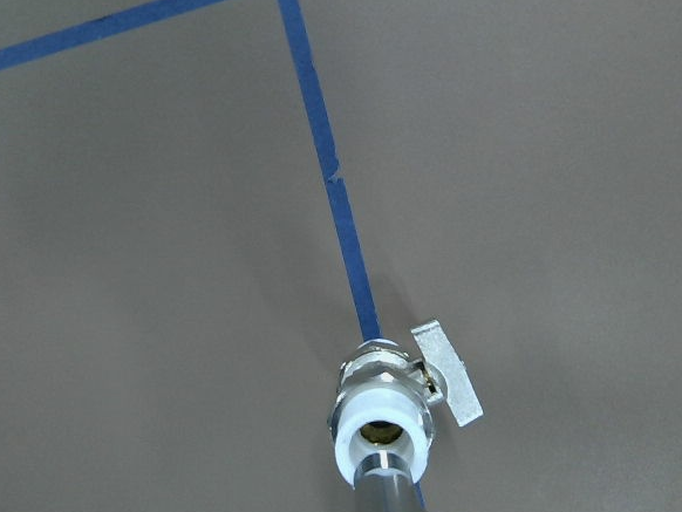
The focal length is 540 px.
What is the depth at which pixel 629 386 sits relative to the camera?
278mm

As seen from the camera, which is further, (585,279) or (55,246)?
(55,246)

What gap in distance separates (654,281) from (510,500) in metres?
0.138

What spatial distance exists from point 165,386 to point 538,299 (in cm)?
20.6

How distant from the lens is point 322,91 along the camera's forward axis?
27.4cm

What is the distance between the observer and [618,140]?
10.42 inches

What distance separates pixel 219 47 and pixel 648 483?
0.318 meters

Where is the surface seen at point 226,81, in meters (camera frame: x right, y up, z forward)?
(-0.059, 0.090, 0.278)

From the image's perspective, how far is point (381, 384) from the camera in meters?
0.215

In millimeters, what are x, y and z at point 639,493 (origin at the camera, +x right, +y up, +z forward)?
(158, -126, 283)

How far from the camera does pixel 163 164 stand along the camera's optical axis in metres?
0.286

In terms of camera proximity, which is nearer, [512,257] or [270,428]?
[512,257]

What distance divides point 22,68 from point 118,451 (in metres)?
0.215

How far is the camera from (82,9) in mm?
280

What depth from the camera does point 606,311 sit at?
274mm

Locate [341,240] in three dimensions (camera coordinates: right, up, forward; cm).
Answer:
(0.0, 0.8, 28.2)

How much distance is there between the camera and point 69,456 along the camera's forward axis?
0.310 metres

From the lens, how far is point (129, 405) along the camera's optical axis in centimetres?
30.3

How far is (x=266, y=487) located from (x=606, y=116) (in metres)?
0.265

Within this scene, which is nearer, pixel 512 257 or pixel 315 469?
pixel 512 257

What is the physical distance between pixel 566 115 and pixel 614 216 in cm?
5.6
